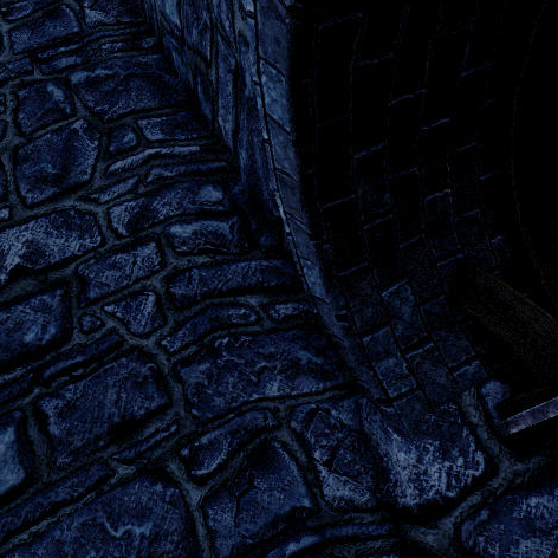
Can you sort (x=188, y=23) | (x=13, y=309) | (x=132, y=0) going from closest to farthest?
1. (x=13, y=309)
2. (x=188, y=23)
3. (x=132, y=0)

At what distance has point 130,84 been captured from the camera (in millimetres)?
2598

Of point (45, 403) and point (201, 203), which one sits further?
point (201, 203)

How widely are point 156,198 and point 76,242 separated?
21.6 inches

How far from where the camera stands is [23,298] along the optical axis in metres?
2.06

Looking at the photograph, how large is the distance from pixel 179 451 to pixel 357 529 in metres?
0.92

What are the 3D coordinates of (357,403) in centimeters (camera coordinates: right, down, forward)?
(40, 64, 201)

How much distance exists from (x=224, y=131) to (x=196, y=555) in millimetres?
2259

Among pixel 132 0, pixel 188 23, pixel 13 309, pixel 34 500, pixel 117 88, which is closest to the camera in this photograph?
pixel 34 500

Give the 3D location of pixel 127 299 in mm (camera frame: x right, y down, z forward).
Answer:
(-872, 115, 2110)

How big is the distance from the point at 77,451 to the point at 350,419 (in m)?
1.38

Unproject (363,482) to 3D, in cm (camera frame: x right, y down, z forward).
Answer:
(40, 99, 190)

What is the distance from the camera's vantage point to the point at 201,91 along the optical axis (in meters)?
2.39

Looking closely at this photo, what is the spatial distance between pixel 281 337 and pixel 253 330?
0.53 ft

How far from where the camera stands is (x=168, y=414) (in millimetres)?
1937

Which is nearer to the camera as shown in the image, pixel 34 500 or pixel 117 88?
pixel 34 500

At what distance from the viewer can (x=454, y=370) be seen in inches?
75.2

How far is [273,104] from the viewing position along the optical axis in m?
1.39

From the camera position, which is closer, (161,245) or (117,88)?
(161,245)

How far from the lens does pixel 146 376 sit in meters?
1.98

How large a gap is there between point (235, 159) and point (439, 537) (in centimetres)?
218

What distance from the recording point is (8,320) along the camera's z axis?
79.1 inches

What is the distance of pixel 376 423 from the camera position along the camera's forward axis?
6.27 ft
